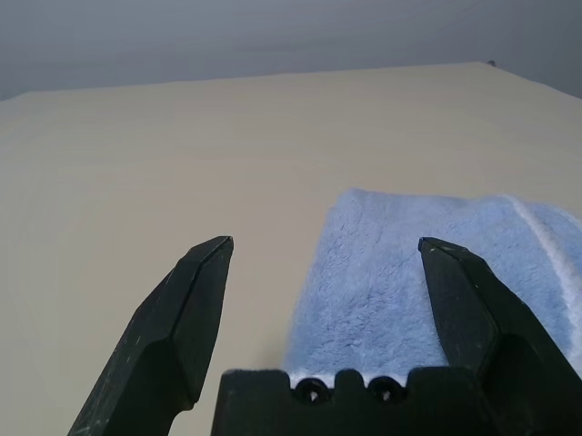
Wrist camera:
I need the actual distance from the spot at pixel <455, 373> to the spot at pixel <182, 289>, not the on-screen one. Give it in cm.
approx 6.5 centimetres
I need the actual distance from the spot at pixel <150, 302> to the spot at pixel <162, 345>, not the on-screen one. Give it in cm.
approx 1.3 centimetres
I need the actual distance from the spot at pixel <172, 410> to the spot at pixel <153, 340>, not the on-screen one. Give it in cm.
approx 2.1 centimetres
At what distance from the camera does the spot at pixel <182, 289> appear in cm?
The spot at pixel <182, 289> sits about 9.3 centimetres away.
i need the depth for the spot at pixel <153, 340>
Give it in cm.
Its depth is about 7.9 centimetres.
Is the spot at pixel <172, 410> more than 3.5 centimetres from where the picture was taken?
Yes.
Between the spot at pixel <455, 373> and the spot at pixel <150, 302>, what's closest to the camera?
The spot at pixel <455, 373>, I think.
